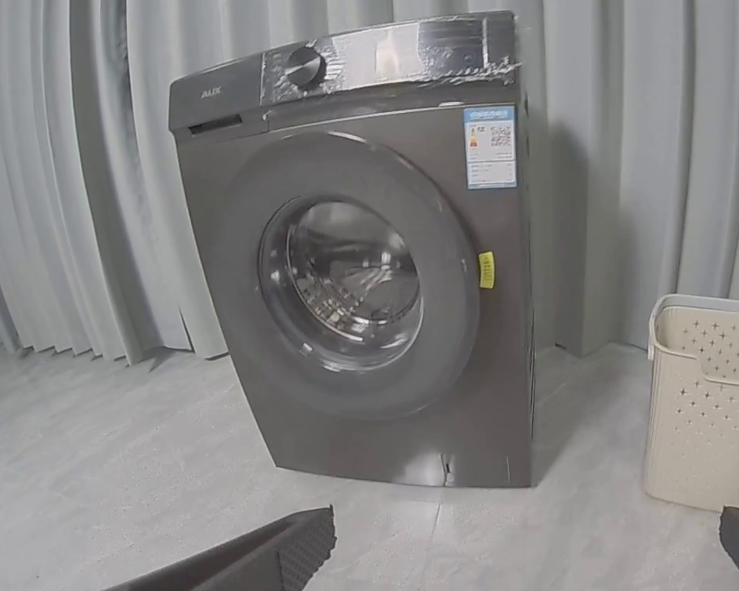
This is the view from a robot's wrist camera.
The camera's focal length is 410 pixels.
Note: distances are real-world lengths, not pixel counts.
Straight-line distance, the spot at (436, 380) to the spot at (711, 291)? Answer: 921 millimeters
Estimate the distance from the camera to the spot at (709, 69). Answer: 727 millimeters
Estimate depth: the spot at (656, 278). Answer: 978 millimeters
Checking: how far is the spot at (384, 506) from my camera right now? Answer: 805 millimeters
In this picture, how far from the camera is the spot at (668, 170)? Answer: 858 millimeters
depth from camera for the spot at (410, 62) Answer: 513 millimeters
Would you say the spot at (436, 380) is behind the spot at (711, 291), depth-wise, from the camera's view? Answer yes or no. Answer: No
